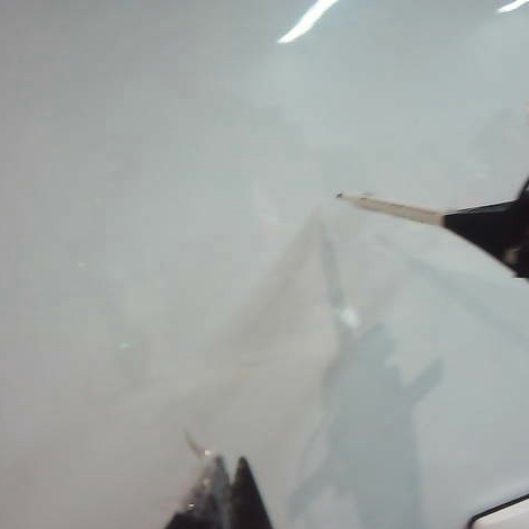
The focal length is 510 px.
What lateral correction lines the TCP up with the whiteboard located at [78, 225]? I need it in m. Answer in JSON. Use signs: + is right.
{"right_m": -0.182}

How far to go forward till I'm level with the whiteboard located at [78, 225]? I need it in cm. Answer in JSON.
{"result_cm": 37.5}

